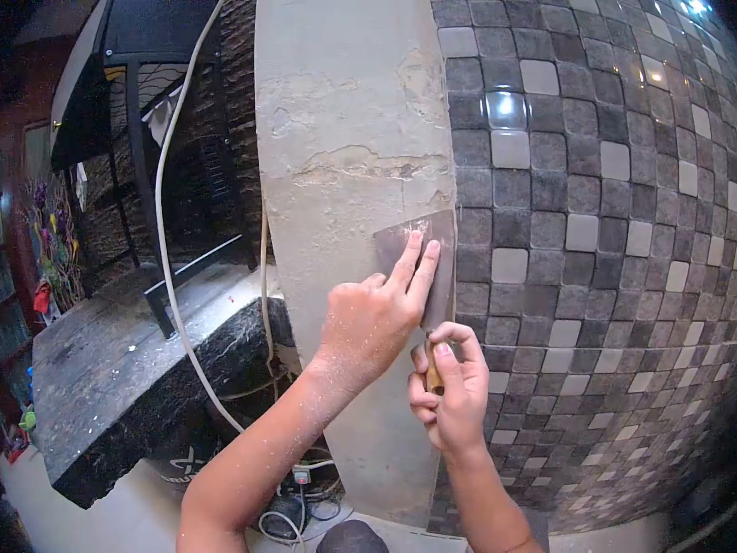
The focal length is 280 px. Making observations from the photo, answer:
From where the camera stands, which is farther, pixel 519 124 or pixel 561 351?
pixel 561 351

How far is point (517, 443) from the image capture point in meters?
0.355

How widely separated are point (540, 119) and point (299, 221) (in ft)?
1.031

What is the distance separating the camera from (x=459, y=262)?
0.299 metres

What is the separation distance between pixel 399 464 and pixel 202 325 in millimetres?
467

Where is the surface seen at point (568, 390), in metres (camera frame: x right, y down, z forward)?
(0.276, 0.157, 0.296)

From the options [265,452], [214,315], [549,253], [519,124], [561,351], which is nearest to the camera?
[265,452]

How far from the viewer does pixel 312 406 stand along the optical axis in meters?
0.221

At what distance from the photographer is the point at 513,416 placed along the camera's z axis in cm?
34.2

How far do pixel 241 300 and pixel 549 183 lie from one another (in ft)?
1.545

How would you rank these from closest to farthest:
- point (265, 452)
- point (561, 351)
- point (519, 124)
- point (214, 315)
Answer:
1. point (265, 452)
2. point (519, 124)
3. point (561, 351)
4. point (214, 315)

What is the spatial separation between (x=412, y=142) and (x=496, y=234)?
5.22 inches

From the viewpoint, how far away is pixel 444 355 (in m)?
0.253

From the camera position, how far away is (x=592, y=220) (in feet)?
0.732

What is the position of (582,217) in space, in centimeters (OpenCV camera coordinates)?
(22.2, -6.2, 22.8)

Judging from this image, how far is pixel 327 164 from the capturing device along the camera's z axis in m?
0.322

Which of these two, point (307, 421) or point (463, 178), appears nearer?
point (307, 421)

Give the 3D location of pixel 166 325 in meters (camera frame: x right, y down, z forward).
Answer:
(-0.320, 0.076, 0.358)

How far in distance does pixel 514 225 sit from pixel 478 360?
0.467 ft

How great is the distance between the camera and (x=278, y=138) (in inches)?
12.91

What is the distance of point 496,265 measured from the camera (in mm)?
283

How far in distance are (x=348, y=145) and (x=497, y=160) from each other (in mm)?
167

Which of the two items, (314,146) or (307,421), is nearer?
(307,421)
